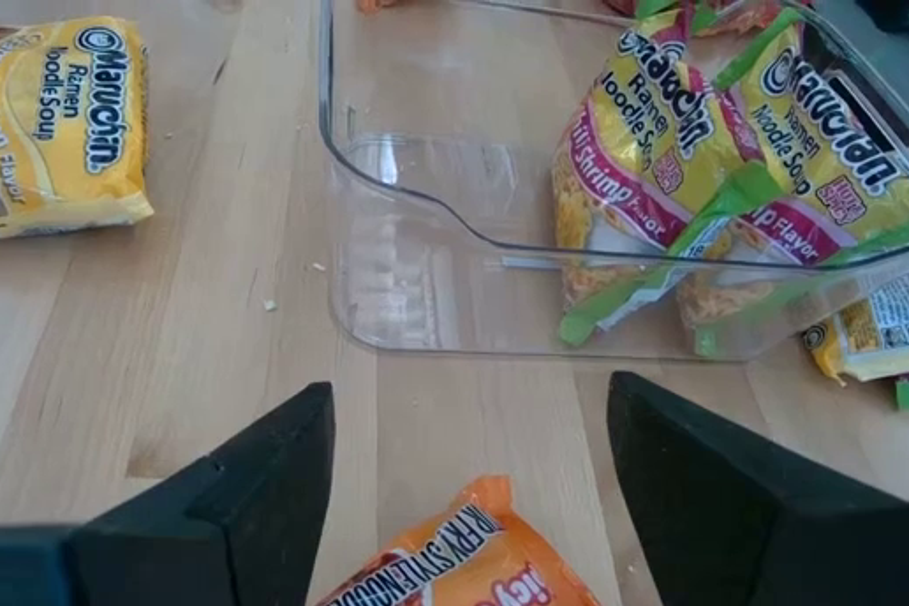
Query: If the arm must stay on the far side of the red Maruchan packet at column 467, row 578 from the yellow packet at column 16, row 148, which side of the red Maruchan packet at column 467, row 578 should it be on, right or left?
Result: Right.
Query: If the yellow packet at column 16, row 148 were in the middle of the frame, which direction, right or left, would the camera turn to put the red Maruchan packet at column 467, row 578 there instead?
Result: Right.
